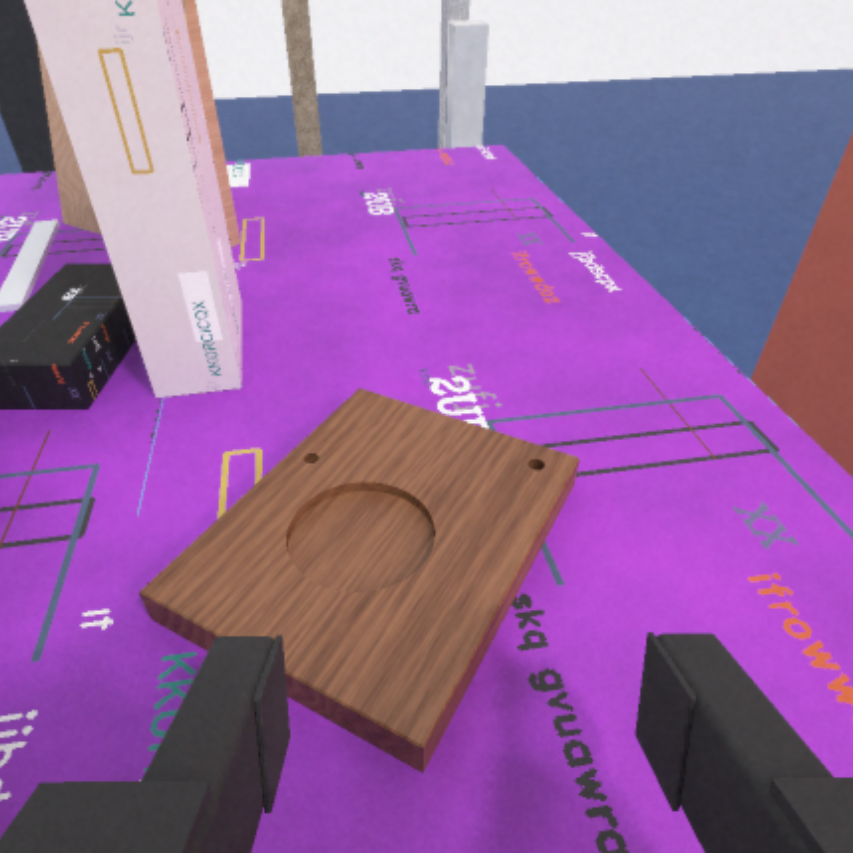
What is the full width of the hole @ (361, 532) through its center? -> 0.043 m
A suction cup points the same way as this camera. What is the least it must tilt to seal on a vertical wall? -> 38 degrees
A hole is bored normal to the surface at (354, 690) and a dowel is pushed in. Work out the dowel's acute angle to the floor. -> 90 degrees
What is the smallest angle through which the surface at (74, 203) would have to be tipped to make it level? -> 76 degrees
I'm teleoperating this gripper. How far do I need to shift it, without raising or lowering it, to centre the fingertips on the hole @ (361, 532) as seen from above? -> 0.067 m
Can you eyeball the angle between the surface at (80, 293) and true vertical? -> 90 degrees
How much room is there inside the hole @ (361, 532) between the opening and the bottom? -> 0.004 m
